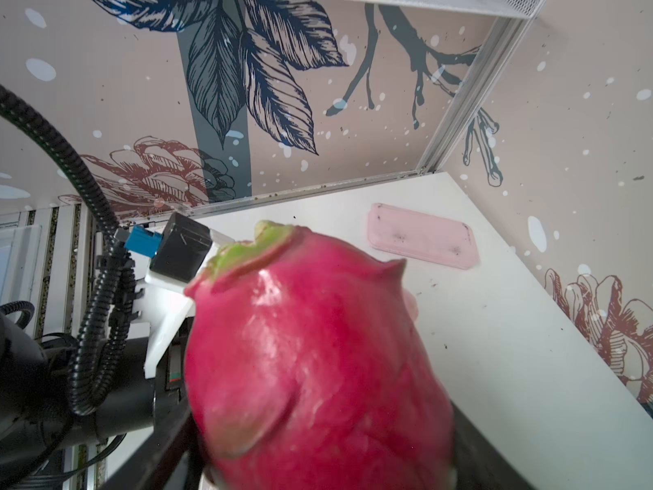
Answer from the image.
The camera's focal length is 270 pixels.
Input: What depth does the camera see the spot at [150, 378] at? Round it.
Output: ~7 inches.
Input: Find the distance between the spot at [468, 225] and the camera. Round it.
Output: ~23 inches.
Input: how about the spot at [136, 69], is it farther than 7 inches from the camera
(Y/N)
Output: Y.
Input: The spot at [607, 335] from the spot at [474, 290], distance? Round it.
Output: ~9 inches.
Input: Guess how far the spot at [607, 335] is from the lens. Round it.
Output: ~19 inches.
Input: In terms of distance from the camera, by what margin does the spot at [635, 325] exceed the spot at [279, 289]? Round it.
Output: ~15 inches.
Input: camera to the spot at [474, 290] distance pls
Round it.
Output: ~20 inches.
